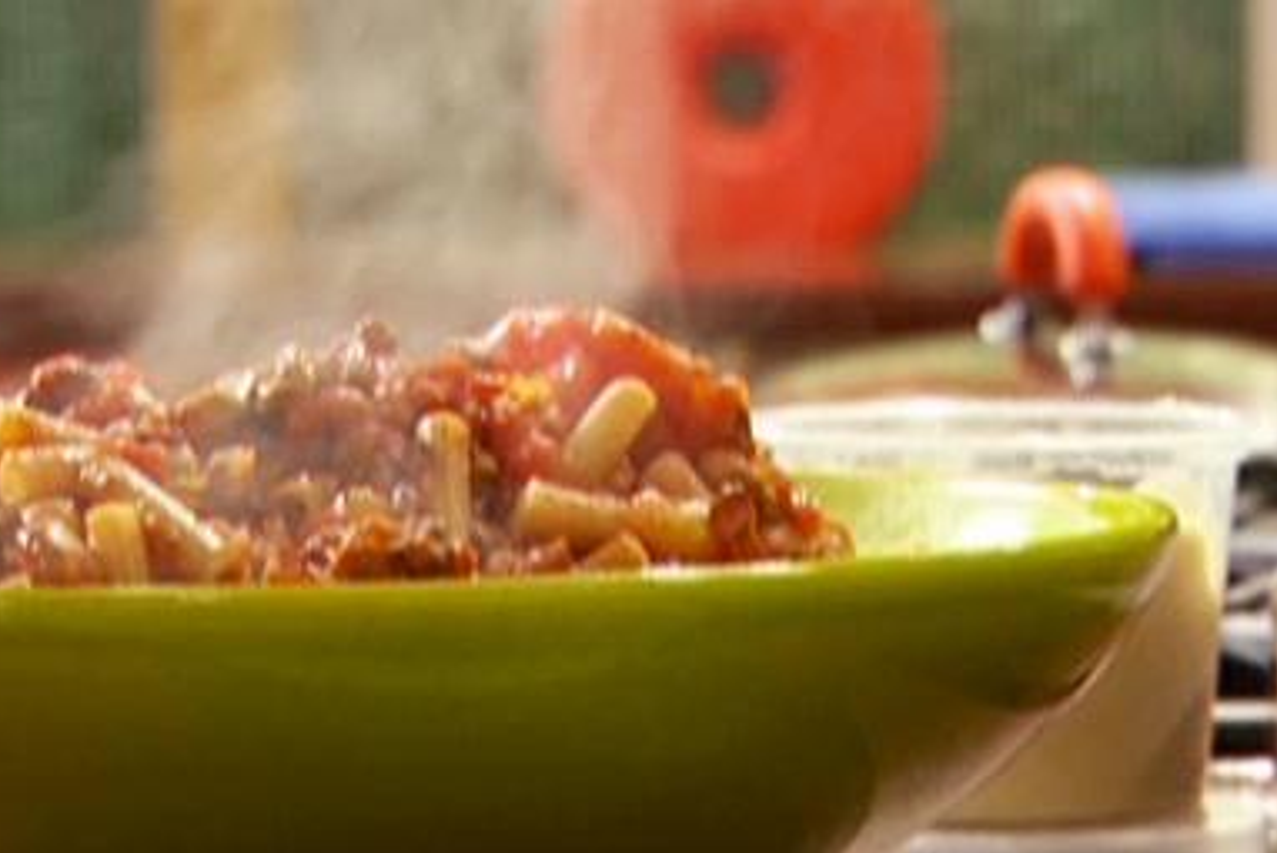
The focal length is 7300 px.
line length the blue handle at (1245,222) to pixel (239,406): 1.37m
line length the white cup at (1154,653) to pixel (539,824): 0.29m
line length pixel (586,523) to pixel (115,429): 0.09m
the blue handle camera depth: 2.58m
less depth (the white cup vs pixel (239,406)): Pixel (239,406)
